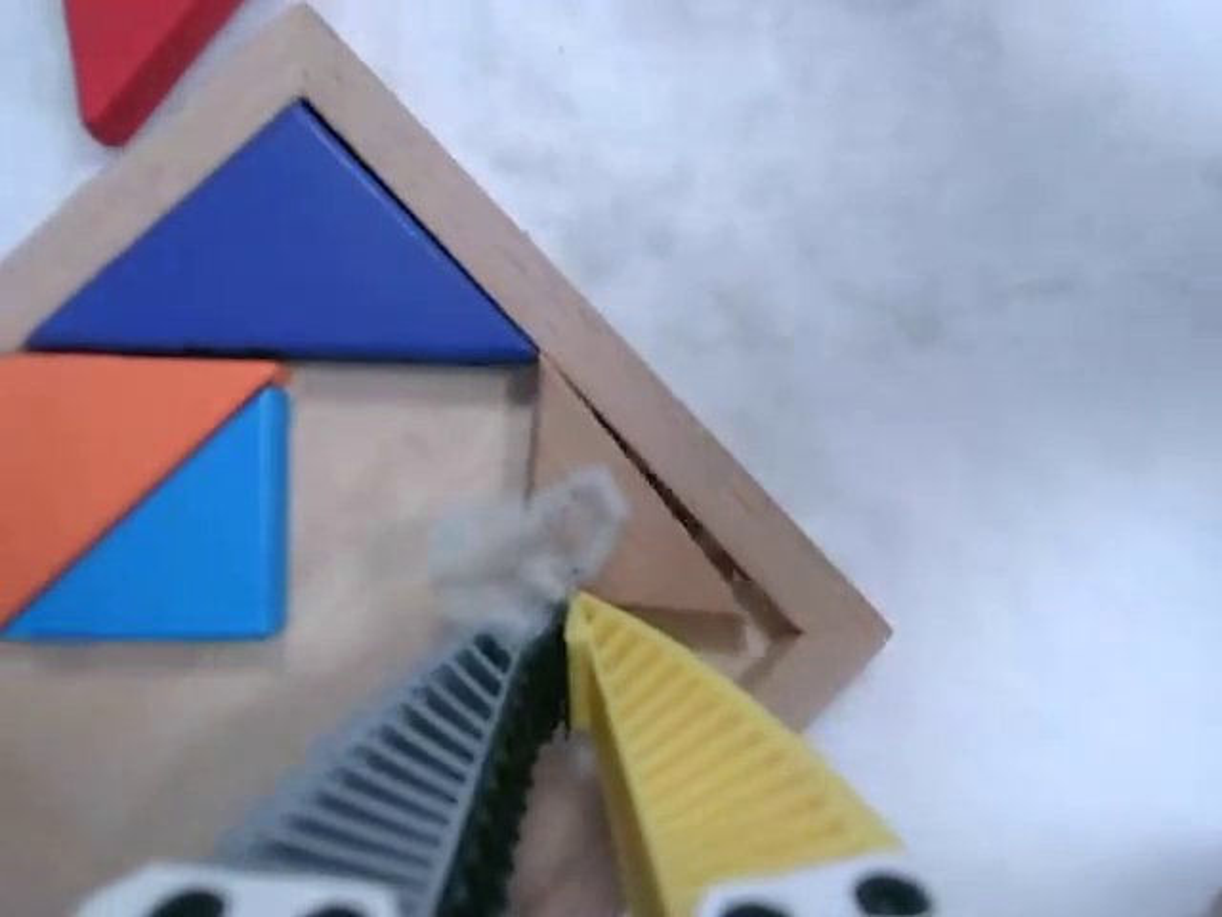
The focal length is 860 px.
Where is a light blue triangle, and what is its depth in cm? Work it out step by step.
Position in the image: (193, 568)
Endpoints: (137, 507), (257, 637)
Size in pixels = √((257 − 137)² + (637 − 507)²) = 177 px
True size ≈ 2.4 cm
Depth = focal length × true size / size in pixels = 860 × 2.4 / 177 = 11.7 cm
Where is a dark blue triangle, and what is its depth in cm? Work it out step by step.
Position in the image: (291, 256)
Endpoints: (281, 356), (289, 107)
Size in pixels = √((289 − 281)² + (356 − 107)²) = 249 px
True size ≈ 3.4 cm
Depth = focal length × true size / size in pixels = 860 × 3.4 / 249 = 11.7 cm
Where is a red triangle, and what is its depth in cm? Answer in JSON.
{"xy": [134, 46], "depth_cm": 11.8}
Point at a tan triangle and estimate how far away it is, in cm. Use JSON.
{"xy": [659, 572], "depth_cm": 12.4}
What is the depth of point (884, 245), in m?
0.14
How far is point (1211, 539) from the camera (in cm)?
13.7
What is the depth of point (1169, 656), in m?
0.14
